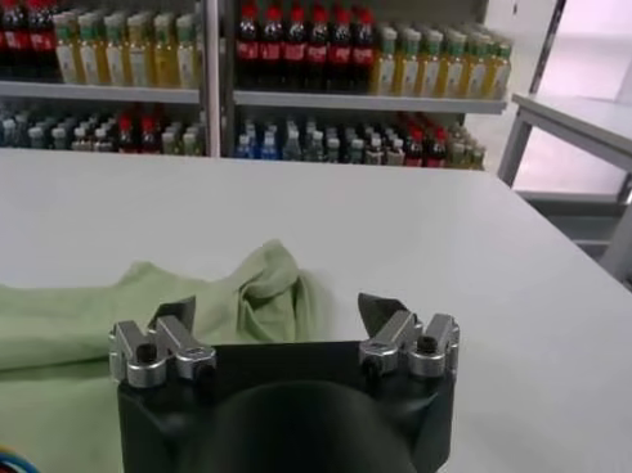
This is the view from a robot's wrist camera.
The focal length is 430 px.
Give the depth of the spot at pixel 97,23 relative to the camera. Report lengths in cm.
The spot at pixel 97,23 sits about 122.3 cm away.

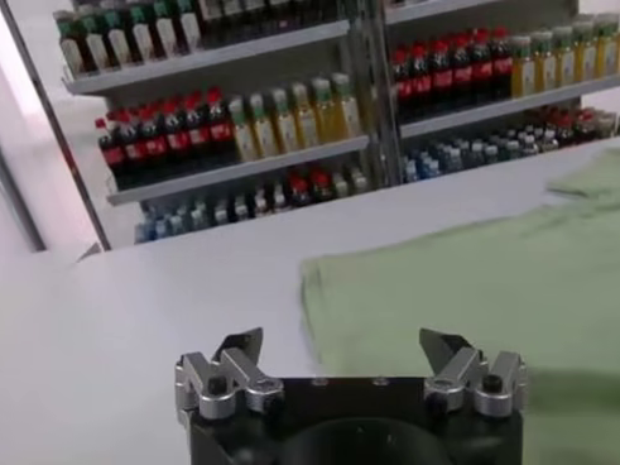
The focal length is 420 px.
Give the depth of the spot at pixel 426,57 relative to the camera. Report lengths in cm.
The spot at pixel 426,57 sits about 135.0 cm away.

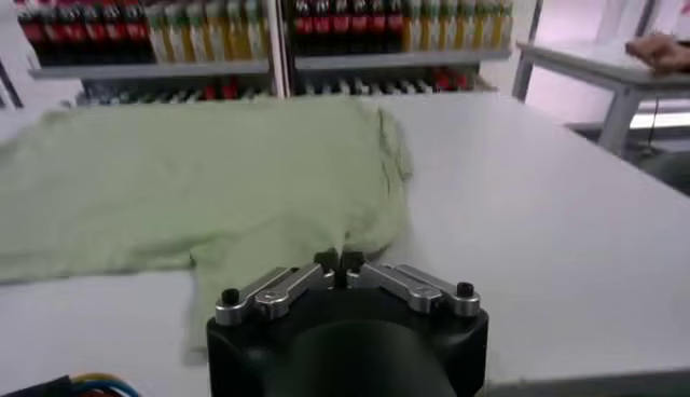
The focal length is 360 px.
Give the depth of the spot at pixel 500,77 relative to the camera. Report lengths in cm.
The spot at pixel 500,77 sits about 189.4 cm away.

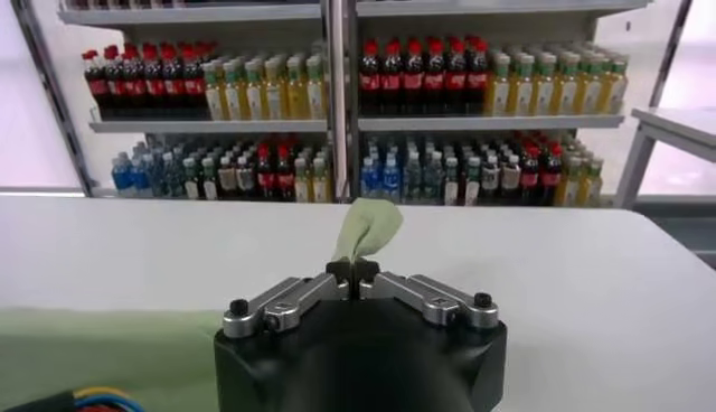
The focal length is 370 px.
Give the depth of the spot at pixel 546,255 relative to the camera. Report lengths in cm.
The spot at pixel 546,255 sits about 40.4 cm away.

